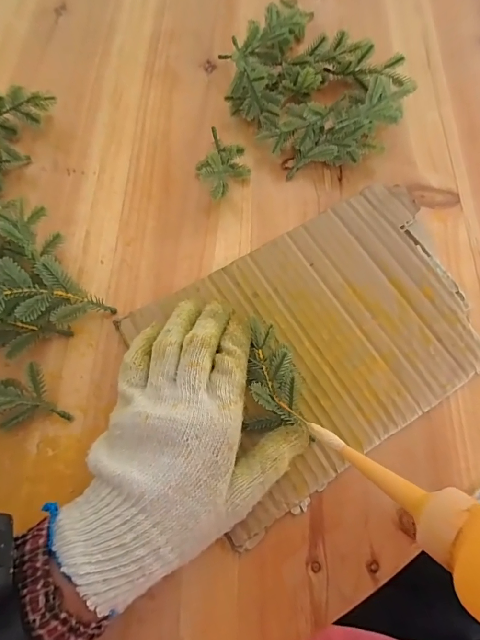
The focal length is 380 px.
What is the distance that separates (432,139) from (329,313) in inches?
8.70

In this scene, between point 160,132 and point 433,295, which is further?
point 160,132

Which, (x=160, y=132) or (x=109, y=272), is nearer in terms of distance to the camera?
(x=109, y=272)

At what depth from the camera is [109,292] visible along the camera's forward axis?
0.296 meters

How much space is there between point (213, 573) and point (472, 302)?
270 mm

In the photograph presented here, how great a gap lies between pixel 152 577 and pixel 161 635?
60 millimetres

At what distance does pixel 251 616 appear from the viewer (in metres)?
0.223

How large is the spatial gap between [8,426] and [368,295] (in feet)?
0.884

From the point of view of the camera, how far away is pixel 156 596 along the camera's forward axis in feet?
0.737

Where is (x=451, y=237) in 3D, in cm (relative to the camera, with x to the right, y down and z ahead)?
(18.0, -7.0, 32.6)

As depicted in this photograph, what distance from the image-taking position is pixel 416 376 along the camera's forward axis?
27.3 centimetres

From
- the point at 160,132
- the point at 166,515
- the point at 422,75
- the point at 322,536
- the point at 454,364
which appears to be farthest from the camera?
the point at 422,75

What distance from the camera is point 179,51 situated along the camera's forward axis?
40.4cm

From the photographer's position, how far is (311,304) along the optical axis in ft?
0.949

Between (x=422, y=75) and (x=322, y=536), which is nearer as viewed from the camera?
(x=322, y=536)

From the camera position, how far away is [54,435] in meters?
0.256

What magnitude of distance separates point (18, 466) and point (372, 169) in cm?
37.1

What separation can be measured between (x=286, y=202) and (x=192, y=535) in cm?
26.3

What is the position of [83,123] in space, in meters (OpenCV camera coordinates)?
(-0.149, -0.187, 0.363)

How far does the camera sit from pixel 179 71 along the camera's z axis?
1.286 ft

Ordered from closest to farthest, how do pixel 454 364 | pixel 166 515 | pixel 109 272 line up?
pixel 166 515 < pixel 454 364 < pixel 109 272

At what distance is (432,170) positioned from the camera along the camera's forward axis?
1.160ft

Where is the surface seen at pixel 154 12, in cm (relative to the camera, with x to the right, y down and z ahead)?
(-9.5, -34.2, 42.6)
